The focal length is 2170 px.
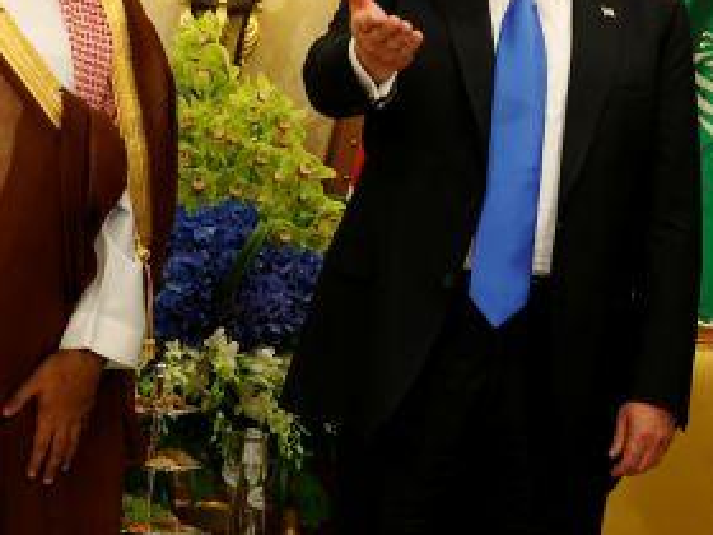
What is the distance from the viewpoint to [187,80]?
477cm

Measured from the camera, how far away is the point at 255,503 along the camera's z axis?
13.3 ft

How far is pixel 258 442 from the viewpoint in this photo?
4.06 m

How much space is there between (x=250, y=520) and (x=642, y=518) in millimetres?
882

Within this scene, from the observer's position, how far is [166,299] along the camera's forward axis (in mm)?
4213

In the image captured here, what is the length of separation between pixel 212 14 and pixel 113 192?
1.70 meters

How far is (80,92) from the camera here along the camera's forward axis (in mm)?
3557

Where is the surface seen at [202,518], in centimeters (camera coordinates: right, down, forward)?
(-30, 48, 425)

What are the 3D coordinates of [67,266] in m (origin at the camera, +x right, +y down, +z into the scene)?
(-0.45, 0.00, 3.47)

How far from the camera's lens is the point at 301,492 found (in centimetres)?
433

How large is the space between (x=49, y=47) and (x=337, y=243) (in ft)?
1.94

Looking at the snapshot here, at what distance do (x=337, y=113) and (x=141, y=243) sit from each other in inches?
18.1

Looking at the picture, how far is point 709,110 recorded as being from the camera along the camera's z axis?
193 inches

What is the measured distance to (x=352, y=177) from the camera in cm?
518

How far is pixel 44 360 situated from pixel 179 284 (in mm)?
798

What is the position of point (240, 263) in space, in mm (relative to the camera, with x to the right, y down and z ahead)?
(-225, -8, 4267)

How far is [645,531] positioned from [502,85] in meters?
1.40

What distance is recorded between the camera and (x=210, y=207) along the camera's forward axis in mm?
4272
